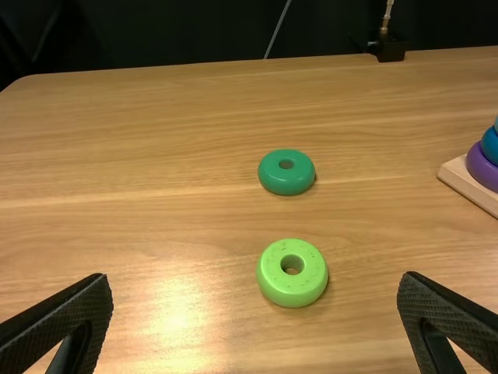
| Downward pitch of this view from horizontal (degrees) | 42 |
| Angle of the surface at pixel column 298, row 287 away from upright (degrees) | 86 |
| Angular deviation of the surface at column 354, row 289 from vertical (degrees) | 90 |
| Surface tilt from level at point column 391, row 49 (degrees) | 82 |
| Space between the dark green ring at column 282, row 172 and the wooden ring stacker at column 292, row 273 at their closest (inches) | 2.6 |
